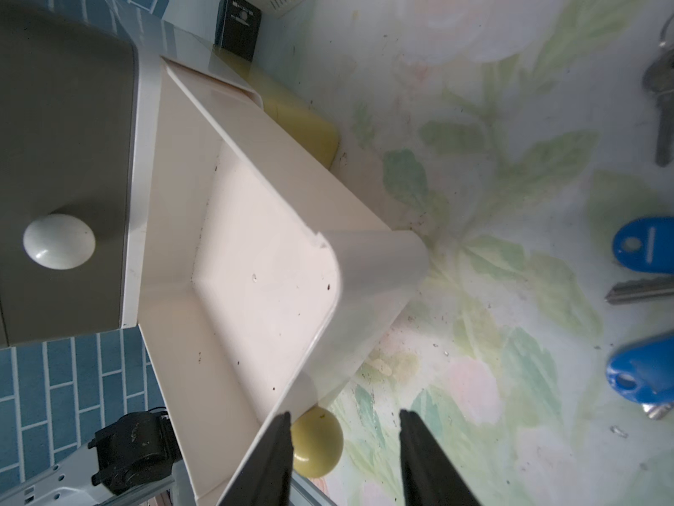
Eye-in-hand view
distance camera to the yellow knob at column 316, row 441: 12.9 cm
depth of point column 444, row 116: 18.6 cm
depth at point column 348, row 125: 24.4 cm
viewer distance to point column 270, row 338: 20.7 cm
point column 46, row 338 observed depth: 19.7 cm
